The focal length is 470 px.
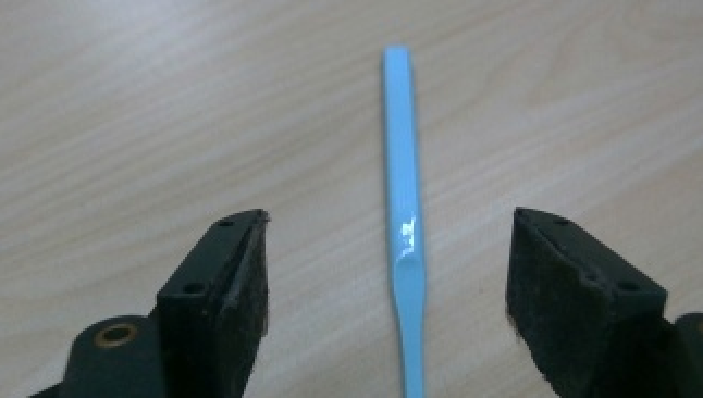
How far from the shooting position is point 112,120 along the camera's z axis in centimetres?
19.2

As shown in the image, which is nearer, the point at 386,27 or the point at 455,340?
the point at 455,340

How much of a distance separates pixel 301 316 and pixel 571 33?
171 mm

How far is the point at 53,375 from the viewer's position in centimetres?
14.9

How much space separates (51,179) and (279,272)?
0.319 ft

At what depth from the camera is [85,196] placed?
0.581 feet

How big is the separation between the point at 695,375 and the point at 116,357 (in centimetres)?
7.3

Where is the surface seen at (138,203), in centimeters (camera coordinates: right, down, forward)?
(-7.9, 0.2, 17.6)

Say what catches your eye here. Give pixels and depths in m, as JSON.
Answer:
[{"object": "table", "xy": [88, 88], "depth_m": 0.199}, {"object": "blue toothbrush", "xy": [403, 264], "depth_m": 0.161}]

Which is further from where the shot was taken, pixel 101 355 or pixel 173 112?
pixel 173 112

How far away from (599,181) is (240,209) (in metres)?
0.14

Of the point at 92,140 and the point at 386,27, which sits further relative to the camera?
the point at 386,27

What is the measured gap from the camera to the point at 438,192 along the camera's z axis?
0.18 metres

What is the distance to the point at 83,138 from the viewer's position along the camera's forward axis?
18.9 centimetres

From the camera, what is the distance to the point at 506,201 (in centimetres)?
17.6

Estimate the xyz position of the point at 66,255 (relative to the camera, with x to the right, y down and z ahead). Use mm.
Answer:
(-101, 20, 167)

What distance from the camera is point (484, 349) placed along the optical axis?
153mm

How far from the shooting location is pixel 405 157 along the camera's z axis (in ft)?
0.58
